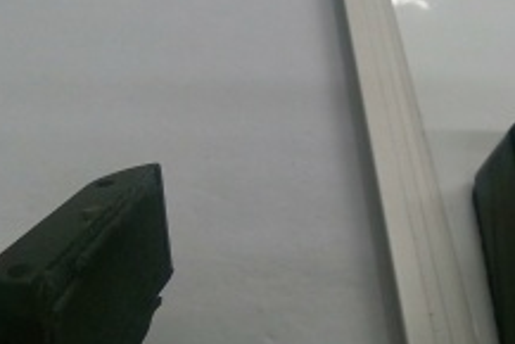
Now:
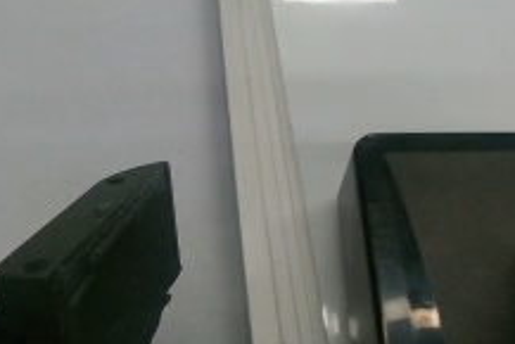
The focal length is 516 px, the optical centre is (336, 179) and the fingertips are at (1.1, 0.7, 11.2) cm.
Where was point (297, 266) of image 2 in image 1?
[437, 244]
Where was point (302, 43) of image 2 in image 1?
[422, 40]
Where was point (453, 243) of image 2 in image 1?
out of view
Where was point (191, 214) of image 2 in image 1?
[321, 192]
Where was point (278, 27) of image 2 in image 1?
[400, 25]
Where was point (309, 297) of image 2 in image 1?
[450, 273]
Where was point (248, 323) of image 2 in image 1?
[395, 294]
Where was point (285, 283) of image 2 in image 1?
[427, 259]
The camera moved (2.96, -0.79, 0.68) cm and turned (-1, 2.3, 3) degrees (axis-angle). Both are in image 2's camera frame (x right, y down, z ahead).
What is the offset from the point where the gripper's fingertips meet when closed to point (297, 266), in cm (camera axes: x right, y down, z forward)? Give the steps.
Match in image 1: (437, 244)
Lens distortion: small
Corrected for the turn = (437, 244) rotated by (1, -2.3, -3) degrees = (418, 230)
Disparity in x = 418 - 297 = 121 px
Pixels from centre = 418 - 336 = 82 px
Depth = (focal length * move right - pixels from centre * move ahead) / disparity = (516 * 2.96 - 82 * 0.68) / 121 = (1527.36 - 55.76) / 121 = 1471.6 / 121 = 12.2 cm
Right of the camera = (x - centre x) * depth / focal length = (297 - 336) * 12.2 / 516 = -0.9 cm
Down from the camera = (y - centre y) * depth / focal length = (266 - 179) * 12.2 / 516 = 2.1 cm
From the fingertips = (right, down, depth) - fingertips = (-0.9, 2.1, 12.2) - (1.1, 0.7, 11.2) = (-2.0, 1.4, 1.0) cm
Between the fingers? maybe
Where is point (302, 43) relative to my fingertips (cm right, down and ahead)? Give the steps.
Match in image 1: (422, 40)
Lens distortion: small
Corrected for the turn = (422, 40) rotated by (1, -2.3, -3) degrees = (394, 27)
Disparity in x = 394 - 302 = 92 px
Pixels from centre = 394 - 336 = 58 px
Depth = (focal length * move right - pixels from centre * move ahead) / disparity = (516 * 2.96 - 58 * 0.68) / 92 = (1527.36 - 39.44) / 92 = 1487.92 / 92 = 16.2 cm
Right of the camera = (x - centre x) * depth / focal length = (302 - 336) * 16.2 / 516 = -1.1 cm
Down from the camera = (y - centre y) * depth / focal length = (43 - 179) * 16.2 / 516 = -4.3 cm
From the fingertips = (right, down, depth) - fingertips = (-1.1, -4.3, 16.2) - (1.1, 0.7, 11.2) = (-2.2, -5.0, 5.0) cm
Between the fingers? no
